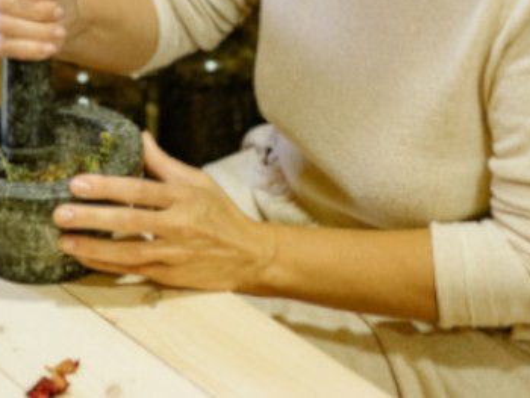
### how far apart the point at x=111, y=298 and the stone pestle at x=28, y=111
0.16 m

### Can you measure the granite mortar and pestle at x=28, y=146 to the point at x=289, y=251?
0.23 m

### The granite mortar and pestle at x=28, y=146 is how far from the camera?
1.47 m

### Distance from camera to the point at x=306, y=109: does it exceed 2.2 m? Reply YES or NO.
NO

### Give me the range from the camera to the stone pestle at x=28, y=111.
1.45 m

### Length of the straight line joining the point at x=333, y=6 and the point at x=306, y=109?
0.10 m

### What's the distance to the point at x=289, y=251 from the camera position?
1.49 m

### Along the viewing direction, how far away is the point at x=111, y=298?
1.42 m

